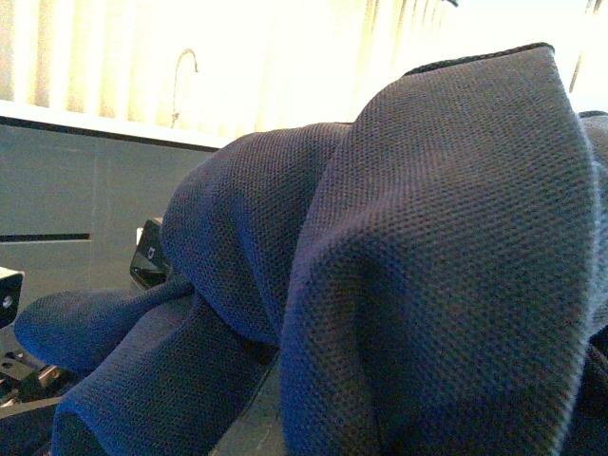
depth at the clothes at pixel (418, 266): 2.2 inches.
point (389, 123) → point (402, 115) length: 0.1 inches.
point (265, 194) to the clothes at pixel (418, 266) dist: 1.3 inches.
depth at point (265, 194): 2.9 inches.
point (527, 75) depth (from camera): 2.7 inches.
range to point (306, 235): 2.5 inches.
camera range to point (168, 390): 3.0 inches.
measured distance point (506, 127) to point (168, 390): 3.1 inches.
